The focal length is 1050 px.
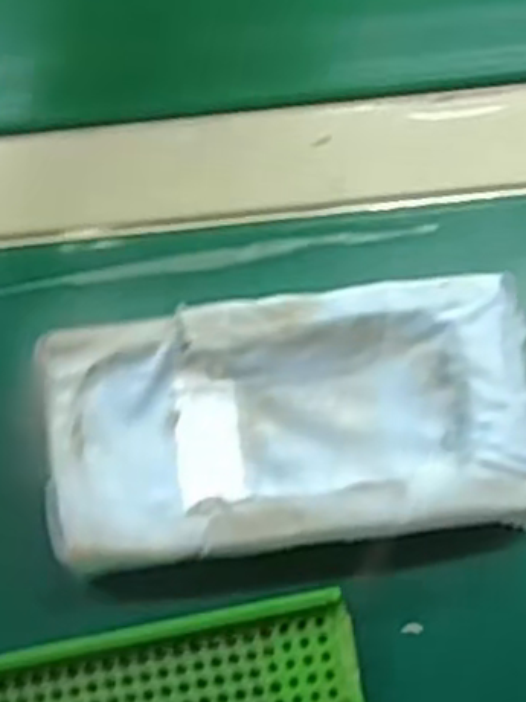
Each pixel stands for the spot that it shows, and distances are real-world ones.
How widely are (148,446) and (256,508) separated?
4.3cm

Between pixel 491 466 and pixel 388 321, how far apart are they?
0.06 m

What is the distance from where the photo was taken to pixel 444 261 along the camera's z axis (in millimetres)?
388

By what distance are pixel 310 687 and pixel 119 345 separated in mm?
130

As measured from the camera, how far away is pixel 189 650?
34.2 cm

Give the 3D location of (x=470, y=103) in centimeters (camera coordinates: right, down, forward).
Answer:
(7.5, -8.8, 39.0)

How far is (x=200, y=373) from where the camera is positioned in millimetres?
358

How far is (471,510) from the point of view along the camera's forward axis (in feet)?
1.08

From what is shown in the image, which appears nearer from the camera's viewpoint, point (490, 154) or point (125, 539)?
point (125, 539)

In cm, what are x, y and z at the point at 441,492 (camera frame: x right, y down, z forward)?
(5.7, 4.5, 33.2)

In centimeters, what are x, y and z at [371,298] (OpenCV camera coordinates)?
(3.6, -1.7, 35.0)

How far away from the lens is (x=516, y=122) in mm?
378

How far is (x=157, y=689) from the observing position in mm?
339

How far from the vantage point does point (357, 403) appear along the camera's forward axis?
35.7 centimetres

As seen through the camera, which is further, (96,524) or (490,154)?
(490,154)

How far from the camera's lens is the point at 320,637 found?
340 mm

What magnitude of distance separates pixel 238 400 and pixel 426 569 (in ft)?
0.29

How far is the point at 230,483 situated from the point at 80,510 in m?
0.05

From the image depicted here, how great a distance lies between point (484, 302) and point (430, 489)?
6.5 cm

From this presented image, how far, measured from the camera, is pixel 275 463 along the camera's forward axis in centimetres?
35.4

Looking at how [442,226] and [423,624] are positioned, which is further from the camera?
[442,226]
